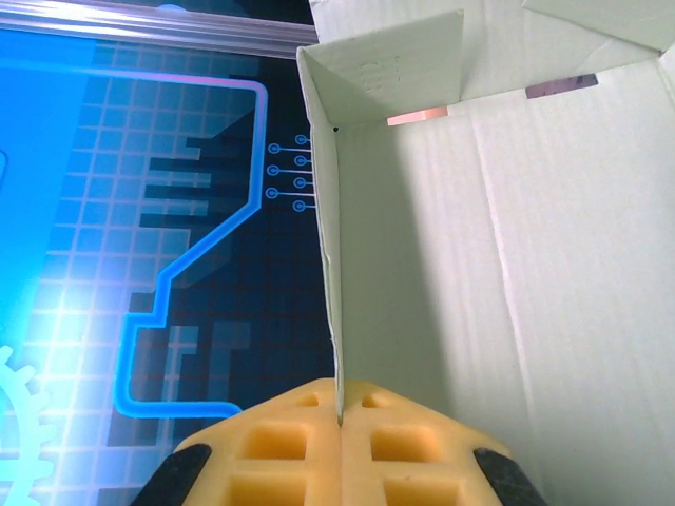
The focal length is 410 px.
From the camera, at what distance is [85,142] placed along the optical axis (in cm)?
56.7

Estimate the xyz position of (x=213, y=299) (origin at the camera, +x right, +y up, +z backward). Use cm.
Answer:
(-15.6, -6.0, -51.8)

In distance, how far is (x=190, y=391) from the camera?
47.8 centimetres

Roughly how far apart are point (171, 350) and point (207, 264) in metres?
0.115

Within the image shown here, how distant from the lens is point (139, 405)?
0.466 meters

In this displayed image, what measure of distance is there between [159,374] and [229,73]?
455 mm

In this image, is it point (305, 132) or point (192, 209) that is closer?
point (192, 209)

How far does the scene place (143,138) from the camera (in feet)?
1.911

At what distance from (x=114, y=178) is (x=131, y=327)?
20.8 centimetres

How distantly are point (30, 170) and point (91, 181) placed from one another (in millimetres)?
80

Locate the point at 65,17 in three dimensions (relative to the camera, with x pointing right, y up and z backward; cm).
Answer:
(-40.1, 34.7, -60.0)

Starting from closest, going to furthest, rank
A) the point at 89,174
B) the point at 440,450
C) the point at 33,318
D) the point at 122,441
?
the point at 440,450
the point at 122,441
the point at 33,318
the point at 89,174

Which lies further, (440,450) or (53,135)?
(53,135)

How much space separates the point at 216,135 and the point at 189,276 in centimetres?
21.6

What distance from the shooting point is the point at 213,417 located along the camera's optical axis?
1.546 feet

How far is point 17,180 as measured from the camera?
0.535 meters

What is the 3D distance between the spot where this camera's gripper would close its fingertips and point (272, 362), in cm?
42.7

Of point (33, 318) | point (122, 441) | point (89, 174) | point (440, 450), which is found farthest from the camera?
point (89, 174)

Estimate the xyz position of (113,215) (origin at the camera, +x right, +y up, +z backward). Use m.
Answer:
(-0.296, 0.049, -0.538)

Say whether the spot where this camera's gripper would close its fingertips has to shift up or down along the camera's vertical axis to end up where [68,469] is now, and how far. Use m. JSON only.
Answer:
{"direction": "down", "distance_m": 0.199}

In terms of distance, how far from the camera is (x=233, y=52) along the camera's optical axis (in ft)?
2.124

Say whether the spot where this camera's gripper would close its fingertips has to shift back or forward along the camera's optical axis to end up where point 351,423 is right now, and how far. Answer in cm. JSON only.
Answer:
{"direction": "back", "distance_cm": 2.2}

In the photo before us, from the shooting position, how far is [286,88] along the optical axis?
0.644 meters

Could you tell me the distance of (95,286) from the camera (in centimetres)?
50.5

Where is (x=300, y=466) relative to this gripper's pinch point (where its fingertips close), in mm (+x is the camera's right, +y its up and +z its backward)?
(-7, 4, 35)
